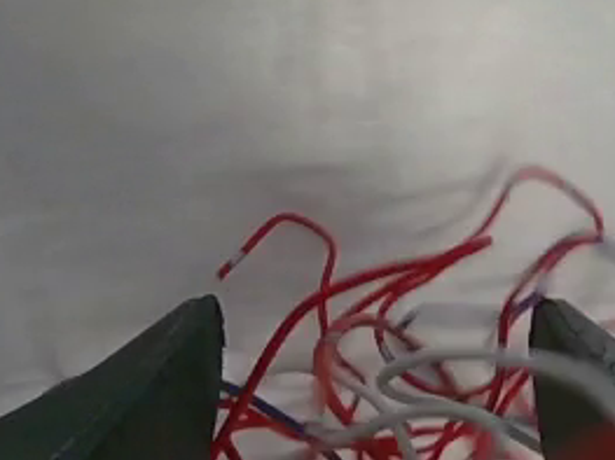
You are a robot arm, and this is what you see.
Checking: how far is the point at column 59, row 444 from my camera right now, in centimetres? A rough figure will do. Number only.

9

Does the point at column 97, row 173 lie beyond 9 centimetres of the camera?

yes

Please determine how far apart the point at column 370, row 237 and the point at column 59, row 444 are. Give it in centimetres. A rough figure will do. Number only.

10

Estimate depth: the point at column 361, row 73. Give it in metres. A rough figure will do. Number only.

0.17

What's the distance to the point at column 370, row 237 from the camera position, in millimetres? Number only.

176

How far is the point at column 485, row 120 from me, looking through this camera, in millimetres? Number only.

175

